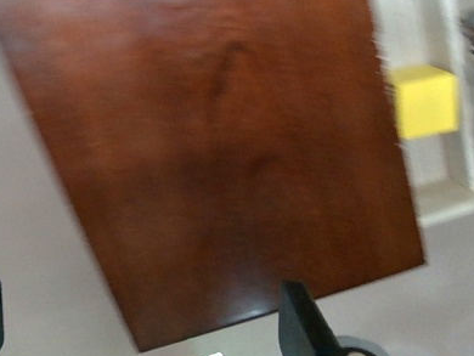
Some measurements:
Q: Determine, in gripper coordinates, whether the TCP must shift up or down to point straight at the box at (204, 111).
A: Up
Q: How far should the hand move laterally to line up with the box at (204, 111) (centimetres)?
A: Right 3.4 cm
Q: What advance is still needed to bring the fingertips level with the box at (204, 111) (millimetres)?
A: 182 mm
